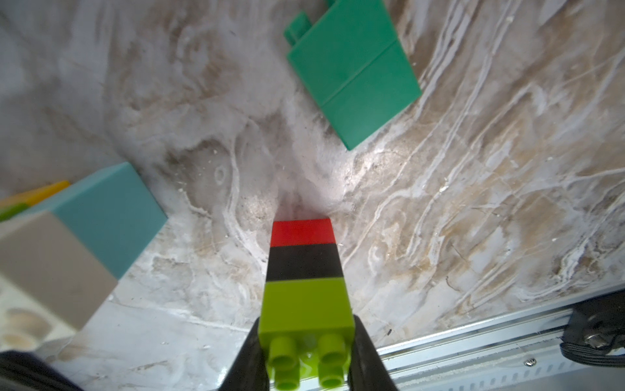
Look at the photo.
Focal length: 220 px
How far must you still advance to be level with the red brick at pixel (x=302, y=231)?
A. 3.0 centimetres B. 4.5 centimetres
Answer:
A
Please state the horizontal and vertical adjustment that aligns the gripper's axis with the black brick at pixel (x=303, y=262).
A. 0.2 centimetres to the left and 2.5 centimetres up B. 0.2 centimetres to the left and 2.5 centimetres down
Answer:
A
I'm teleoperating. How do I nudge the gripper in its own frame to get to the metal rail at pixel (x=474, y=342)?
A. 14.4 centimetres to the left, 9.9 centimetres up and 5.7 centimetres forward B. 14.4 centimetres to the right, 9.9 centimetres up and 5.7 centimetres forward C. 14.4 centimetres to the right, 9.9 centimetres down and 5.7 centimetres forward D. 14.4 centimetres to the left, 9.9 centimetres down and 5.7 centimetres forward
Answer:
C
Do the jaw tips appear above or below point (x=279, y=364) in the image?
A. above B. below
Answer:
A
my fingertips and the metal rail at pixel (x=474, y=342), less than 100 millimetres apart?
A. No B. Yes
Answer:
A
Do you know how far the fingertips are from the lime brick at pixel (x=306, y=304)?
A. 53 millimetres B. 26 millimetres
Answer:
B
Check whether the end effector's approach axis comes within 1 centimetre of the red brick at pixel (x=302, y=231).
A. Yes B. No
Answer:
B
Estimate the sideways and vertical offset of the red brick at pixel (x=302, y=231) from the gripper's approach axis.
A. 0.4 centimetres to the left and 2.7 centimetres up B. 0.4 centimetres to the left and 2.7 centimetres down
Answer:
A
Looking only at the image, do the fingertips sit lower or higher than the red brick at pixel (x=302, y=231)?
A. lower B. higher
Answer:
A
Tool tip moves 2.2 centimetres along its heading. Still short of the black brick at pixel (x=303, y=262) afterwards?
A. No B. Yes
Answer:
A
